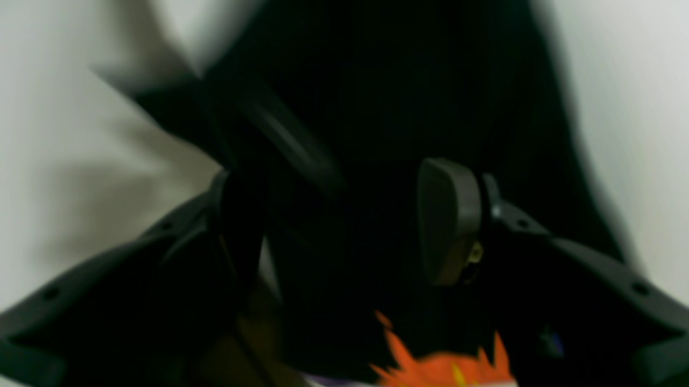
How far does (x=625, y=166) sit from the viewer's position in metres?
0.127

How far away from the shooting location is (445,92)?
0.123 metres

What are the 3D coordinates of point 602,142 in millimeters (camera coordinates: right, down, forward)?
(112, -24, 128)

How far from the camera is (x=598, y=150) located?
0.128m

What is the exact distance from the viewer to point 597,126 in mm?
127

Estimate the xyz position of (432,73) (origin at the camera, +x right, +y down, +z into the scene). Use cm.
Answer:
(3.4, -5.1, 12.2)

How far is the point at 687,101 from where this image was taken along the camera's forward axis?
0.111 meters

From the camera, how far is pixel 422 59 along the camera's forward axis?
0.395 feet

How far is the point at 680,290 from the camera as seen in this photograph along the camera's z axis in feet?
0.424

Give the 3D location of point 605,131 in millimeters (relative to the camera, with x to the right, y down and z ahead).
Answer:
(112, -29, 126)

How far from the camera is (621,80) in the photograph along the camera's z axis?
0.119 m

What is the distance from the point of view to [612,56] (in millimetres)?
118
